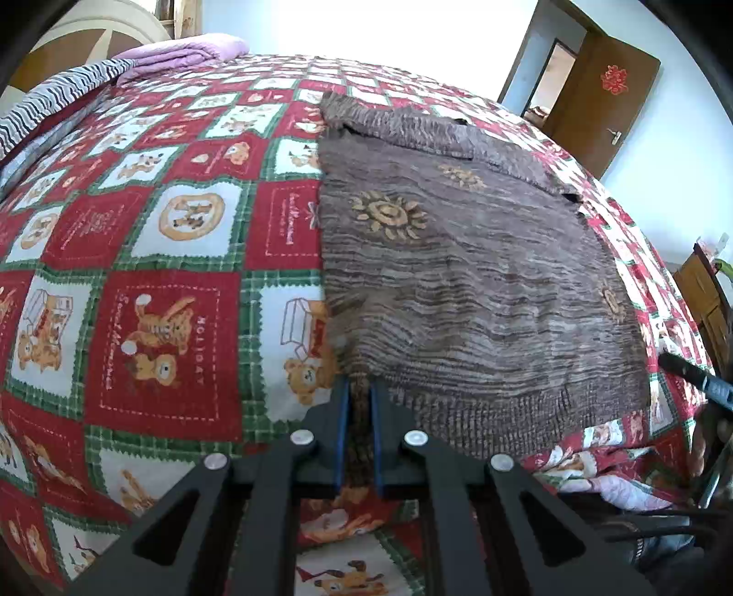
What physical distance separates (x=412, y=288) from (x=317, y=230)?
72 millimetres

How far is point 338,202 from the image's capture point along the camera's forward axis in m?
0.19

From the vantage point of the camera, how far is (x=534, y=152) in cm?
51.0

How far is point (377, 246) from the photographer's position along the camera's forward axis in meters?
0.18

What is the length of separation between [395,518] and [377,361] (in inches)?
3.21

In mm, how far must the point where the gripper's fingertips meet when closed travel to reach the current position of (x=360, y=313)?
38

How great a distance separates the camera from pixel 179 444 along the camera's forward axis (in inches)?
4.02

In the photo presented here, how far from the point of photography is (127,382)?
0.10m

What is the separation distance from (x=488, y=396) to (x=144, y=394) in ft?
0.58

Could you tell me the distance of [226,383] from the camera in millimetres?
122

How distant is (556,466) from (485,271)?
141 millimetres

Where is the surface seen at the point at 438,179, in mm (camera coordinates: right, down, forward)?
(81, -135, 254)

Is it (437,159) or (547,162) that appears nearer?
(437,159)

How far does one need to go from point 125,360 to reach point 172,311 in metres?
0.04

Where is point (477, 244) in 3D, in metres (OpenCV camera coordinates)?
(0.094, -0.054, 0.204)

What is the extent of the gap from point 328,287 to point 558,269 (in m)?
0.22

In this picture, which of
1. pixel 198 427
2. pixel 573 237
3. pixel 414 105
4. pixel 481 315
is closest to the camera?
pixel 198 427

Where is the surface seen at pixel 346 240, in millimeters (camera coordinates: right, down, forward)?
(-7, -46, 176)

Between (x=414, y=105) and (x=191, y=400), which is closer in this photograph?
(x=191, y=400)

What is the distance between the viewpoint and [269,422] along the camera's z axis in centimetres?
11.9

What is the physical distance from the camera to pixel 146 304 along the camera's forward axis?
0.13 m

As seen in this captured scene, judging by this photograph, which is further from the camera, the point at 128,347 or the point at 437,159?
the point at 437,159

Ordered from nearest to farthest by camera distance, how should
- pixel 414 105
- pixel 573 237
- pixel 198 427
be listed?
1. pixel 198 427
2. pixel 573 237
3. pixel 414 105

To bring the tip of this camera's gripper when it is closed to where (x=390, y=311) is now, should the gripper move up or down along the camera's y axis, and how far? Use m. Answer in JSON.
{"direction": "up", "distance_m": 0.036}

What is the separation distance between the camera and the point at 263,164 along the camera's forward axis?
0.21 metres

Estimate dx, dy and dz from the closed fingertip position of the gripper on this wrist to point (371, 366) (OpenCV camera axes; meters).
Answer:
(0.007, -0.009, 0.001)

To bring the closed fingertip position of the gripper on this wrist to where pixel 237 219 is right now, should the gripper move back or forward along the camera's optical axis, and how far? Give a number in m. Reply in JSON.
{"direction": "forward", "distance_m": 0.039}
